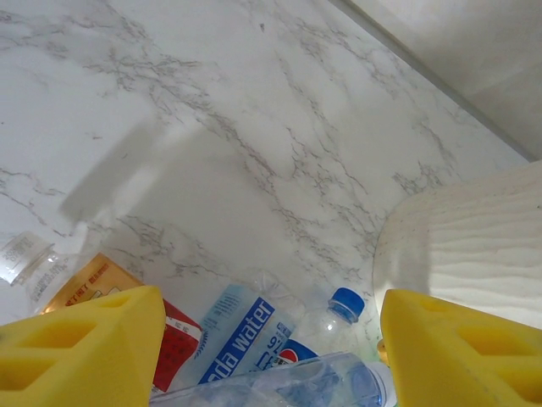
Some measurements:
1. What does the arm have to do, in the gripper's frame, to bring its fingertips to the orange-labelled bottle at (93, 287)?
left by 10.8 centimeters, down by 6.9 centimeters, forward by 7.7 centimeters
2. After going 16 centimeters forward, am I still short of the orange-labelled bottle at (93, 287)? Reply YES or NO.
NO
